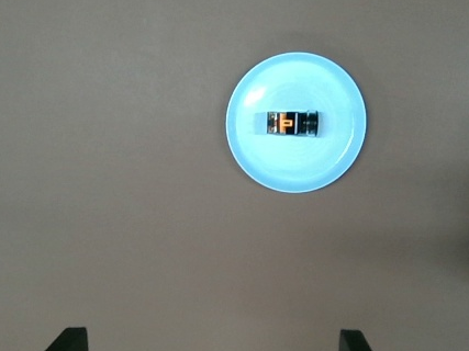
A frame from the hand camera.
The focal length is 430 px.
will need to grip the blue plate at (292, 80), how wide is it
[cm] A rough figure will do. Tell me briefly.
That'd be about 18 centimeters.
